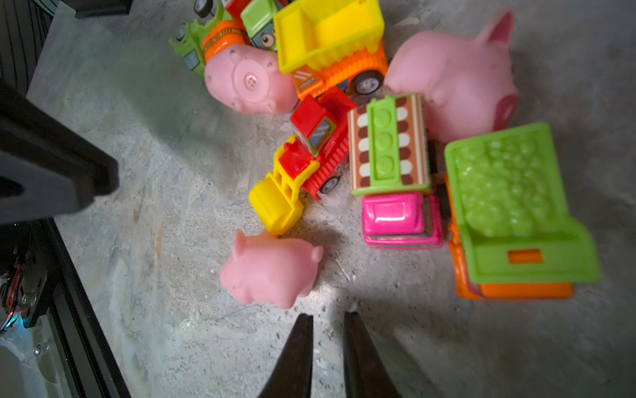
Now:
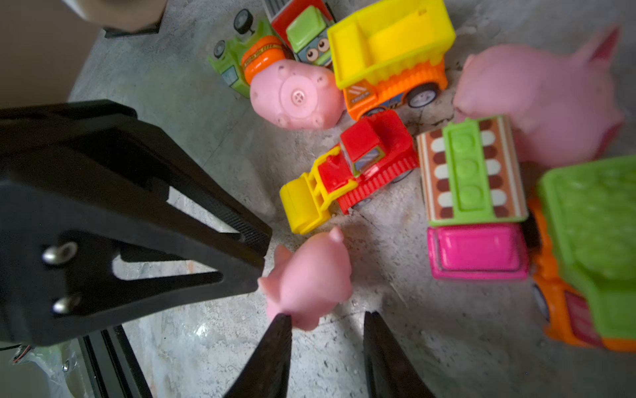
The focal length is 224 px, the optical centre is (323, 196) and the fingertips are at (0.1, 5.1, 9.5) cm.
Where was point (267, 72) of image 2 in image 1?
[220, 56]
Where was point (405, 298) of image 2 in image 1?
[347, 273]
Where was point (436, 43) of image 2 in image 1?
[368, 30]
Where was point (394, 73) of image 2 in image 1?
[334, 59]
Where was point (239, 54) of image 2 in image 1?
[200, 38]
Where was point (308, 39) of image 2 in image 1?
[262, 24]
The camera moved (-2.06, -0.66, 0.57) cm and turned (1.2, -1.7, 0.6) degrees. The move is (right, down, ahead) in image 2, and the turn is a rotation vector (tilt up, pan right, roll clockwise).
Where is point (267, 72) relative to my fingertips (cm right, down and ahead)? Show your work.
In image 1: (220, 56)
Lens distortion: small
Corrected for the turn = (220, 56) rotated by (-1.2, 1.7, -0.6) degrees = (228, 65)
Disparity in x = 228 - 267 = -39 px
Pixels from centre = 228 - 323 = -95 px
Depth = (focal length · move right - pixels from centre · move ahead) / disparity = (224 · (-2.06) - (-95) · 0.57) / (-39) = (-461.44 - (-54.15)) / (-39) = -407.29 / (-39) = 10.4 cm
Right of the camera ≈ -2.6 cm
Down from the camera ≈ -5.4 cm
Offset = (right, down, depth) - fingertips = (-2.6, -5.4, 10.4) - (0.1, 5.1, 9.5) = (-2.7, -10.5, 0.9) cm
Between the fingers? no
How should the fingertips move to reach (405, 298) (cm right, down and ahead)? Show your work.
In image 1: (347, 273)
Lens distortion: small
Corrected for the turn = (347, 273) rotated by (-1.2, 1.7, -0.6) degrees = (355, 278)
Disparity in x = 355 - 405 = -50 px
Pixels from centre = 355 - 323 = 32 px
Depth = (focal length · move right - pixels from centre · move ahead) / disparity = (224 · (-2.06) - 32 · 0.57) / (-50) = (-461.44 - 18.24) / (-50) = -479.68 / (-50) = 9.6 cm
Right of the camera ≈ 3.5 cm
Down from the camera ≈ 4.1 cm
Offset = (right, down, depth) - fingertips = (3.5, 4.1, 9.6) - (0.1, 5.1, 9.5) = (3.4, -1.0, 0.1) cm
Between the fingers? maybe
